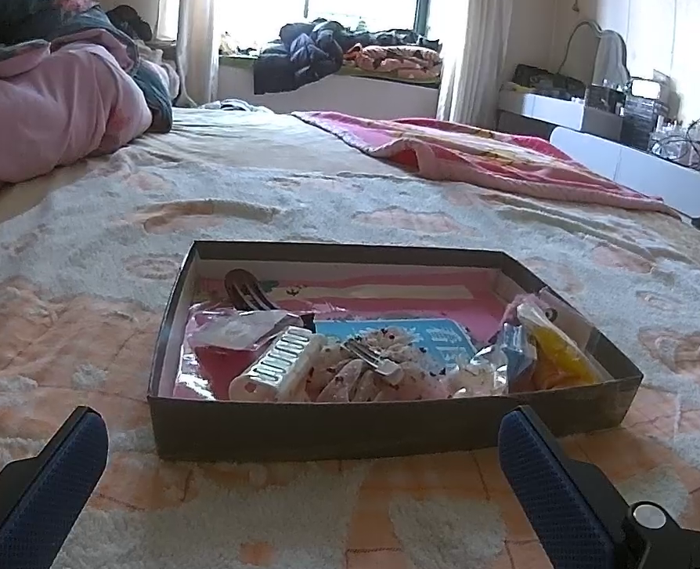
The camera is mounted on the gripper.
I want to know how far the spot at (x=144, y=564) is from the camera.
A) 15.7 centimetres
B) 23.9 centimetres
A) 15.7 centimetres
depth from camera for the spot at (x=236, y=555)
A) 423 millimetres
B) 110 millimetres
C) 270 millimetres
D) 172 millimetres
D) 172 millimetres
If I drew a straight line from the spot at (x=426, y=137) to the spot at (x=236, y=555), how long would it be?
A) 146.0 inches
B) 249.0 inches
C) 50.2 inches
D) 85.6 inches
C) 50.2 inches
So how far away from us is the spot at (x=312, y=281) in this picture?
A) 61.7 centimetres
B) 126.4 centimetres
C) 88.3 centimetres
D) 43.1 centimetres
D) 43.1 centimetres
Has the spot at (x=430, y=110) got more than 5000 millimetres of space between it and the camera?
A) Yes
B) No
B) No
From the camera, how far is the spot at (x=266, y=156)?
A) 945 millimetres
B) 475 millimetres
A) 945 millimetres
